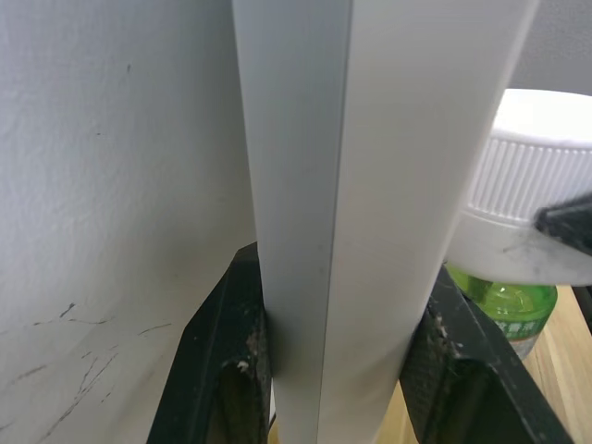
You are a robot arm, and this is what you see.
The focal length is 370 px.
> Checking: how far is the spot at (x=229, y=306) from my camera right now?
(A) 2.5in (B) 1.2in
(A)
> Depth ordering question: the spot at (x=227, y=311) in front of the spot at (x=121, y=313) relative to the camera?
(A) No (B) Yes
(B)
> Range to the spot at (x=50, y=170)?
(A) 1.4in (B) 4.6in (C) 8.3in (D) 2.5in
(D)
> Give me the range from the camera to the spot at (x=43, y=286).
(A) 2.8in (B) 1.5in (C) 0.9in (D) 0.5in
(A)
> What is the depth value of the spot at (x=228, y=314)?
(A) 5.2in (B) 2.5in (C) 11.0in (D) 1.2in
(B)
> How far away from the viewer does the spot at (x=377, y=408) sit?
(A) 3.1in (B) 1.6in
(A)
